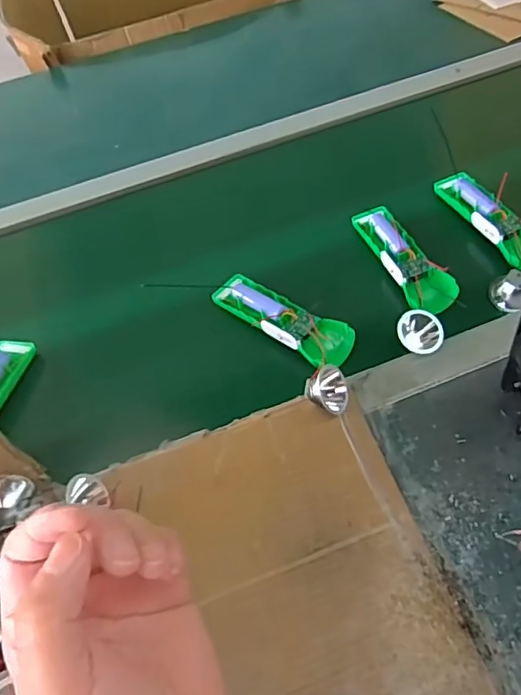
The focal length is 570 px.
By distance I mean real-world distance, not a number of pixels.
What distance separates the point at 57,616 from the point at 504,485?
0.36 meters

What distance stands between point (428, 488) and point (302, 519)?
0.10m

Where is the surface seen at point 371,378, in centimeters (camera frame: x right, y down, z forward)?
(10.5, 2.9, 51.8)

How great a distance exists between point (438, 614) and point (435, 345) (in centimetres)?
23.1

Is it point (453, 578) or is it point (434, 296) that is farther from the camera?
point (434, 296)

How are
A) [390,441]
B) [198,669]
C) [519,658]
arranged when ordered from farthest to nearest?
[390,441], [519,658], [198,669]

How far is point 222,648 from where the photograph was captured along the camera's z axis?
40.0cm

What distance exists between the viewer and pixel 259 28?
92.1cm

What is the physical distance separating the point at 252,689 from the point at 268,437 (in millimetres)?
189

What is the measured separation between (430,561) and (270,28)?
2.750 ft

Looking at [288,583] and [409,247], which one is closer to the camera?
[288,583]

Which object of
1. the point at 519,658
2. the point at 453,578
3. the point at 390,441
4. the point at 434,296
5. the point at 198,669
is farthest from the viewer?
the point at 434,296

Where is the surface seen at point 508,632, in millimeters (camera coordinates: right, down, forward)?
(172, 196, 378)

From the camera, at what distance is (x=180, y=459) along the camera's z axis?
1.650 feet

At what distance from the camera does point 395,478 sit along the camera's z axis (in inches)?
18.06

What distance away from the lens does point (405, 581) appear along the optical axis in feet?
1.34

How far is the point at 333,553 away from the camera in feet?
1.41

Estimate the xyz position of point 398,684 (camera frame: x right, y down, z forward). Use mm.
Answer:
(93, 222, 371)

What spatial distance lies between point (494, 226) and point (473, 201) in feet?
0.14

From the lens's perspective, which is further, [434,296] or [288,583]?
[434,296]

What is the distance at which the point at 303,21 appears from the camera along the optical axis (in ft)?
2.98

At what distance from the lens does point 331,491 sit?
464 millimetres

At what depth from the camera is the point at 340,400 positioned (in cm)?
50.0
